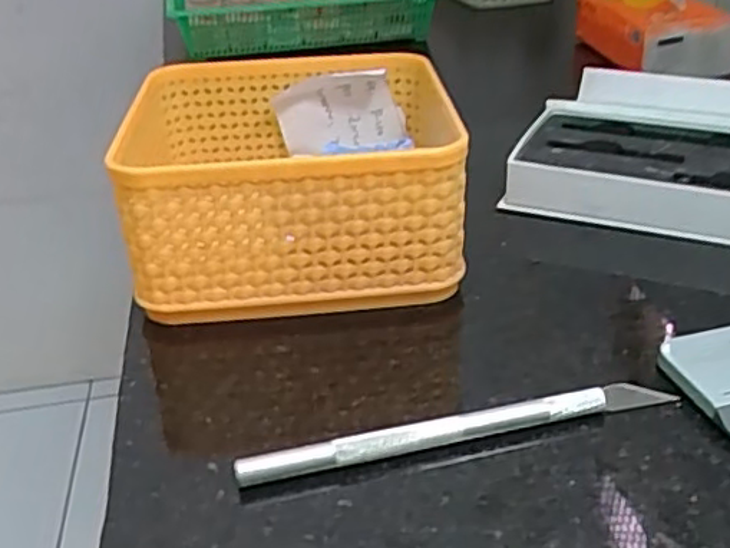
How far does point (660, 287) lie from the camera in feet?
1.21

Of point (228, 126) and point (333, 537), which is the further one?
point (228, 126)

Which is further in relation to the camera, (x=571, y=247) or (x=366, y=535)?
(x=571, y=247)

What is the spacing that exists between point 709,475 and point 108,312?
1.44m

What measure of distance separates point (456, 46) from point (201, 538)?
3.068 ft

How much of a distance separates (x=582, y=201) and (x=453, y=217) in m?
0.09

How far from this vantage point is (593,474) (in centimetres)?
23.7

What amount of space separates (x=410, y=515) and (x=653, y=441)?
7.9 cm

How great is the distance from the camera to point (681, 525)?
21.8 cm

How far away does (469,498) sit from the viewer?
23.2cm

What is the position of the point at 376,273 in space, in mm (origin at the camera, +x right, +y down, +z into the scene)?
(4, 0, 310)

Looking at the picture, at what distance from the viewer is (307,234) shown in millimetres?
299

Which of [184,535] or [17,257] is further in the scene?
[17,257]

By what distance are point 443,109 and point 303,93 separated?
0.07m

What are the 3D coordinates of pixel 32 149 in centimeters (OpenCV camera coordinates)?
(-55.5, -20.7, 140.4)

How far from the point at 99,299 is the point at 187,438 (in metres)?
1.28

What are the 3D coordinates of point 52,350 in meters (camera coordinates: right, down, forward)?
(-0.589, 0.145, 1.583)

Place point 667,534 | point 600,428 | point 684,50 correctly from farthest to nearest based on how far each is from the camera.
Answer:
1. point 684,50
2. point 600,428
3. point 667,534

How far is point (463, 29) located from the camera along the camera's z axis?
3.440ft

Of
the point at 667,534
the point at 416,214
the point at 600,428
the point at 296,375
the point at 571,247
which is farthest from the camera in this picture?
the point at 571,247

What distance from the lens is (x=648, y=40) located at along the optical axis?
2.390 feet

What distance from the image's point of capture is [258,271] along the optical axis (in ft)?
1.00

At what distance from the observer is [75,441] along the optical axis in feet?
5.27
